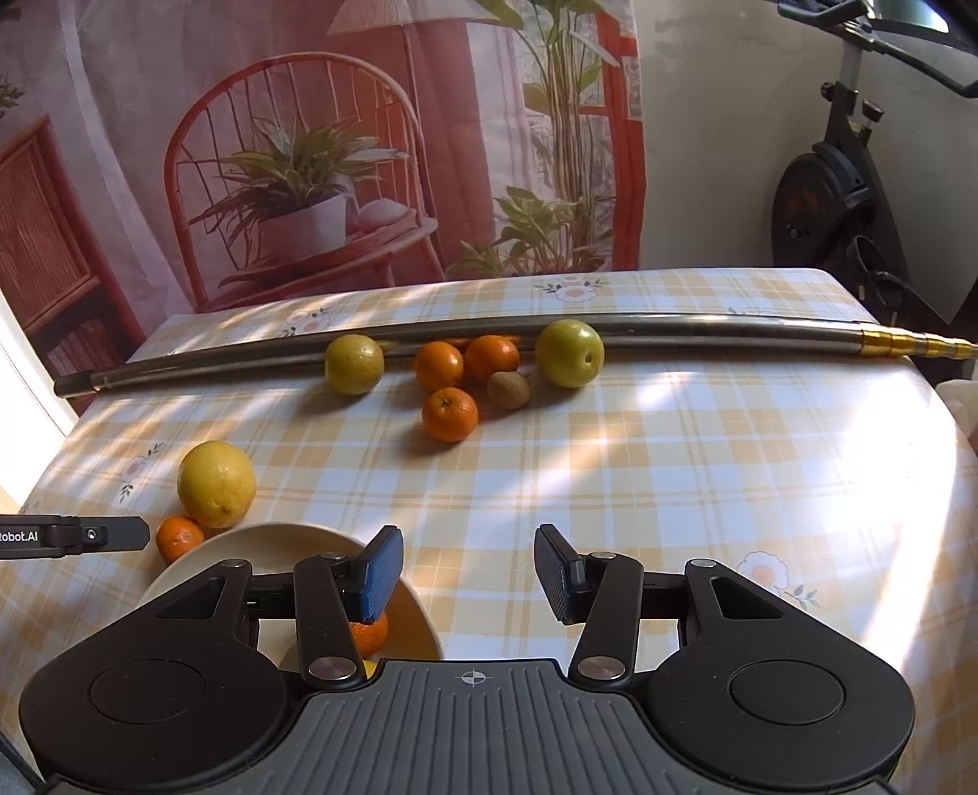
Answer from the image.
Not the length, the width: how wide is the green apple? Answer in millimeters. Around 48 mm
From this photo, how wide is the kiwi? Answer in millimeters. Around 29 mm
Of the mandarin and the yellow-green fruit, which is a longer way from the camera? The yellow-green fruit
How far into the scene is the kiwi, counting from the camera? Answer in millimeters. Around 302 mm
How far is the checked tablecloth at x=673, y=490 from me, looking through this camera? Answer in millimeters. Around 246 mm
Please estimate how far the bowl at x=275, y=534 lies from the green apple at x=570, y=353. Answer in millimeters. Around 216 mm
